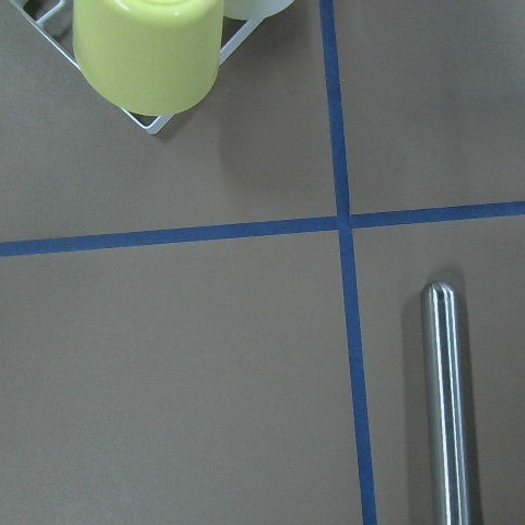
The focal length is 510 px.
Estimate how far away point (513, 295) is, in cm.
36.3
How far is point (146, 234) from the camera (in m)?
0.35
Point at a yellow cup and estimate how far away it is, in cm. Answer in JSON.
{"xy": [148, 54], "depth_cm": 22.7}
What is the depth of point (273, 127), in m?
0.36
